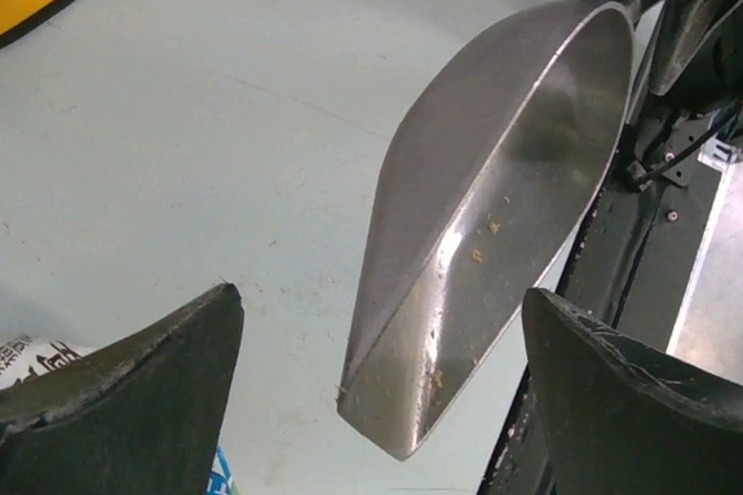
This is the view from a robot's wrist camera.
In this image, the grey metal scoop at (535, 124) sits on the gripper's right.
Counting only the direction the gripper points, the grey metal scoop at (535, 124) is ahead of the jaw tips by 6 centimeters.
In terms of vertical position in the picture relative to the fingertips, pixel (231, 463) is further down.
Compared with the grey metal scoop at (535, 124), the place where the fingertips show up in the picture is lower.
